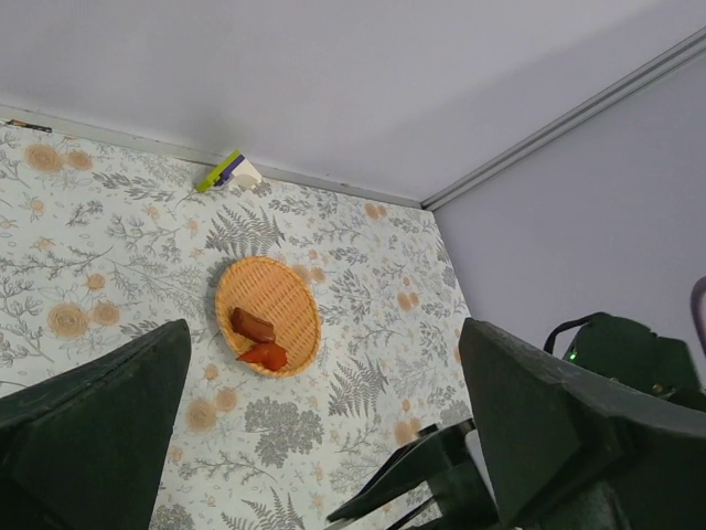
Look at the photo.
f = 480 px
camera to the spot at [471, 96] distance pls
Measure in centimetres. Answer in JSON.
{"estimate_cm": 83.5}
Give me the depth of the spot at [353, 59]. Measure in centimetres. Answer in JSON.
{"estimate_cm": 66.0}
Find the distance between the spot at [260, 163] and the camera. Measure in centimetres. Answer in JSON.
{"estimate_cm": 82.2}
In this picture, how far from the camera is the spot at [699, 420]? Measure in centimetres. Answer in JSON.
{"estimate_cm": 7.1}
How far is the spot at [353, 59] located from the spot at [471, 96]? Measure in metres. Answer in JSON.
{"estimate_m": 0.270}
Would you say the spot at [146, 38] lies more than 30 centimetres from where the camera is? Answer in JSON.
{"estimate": true}
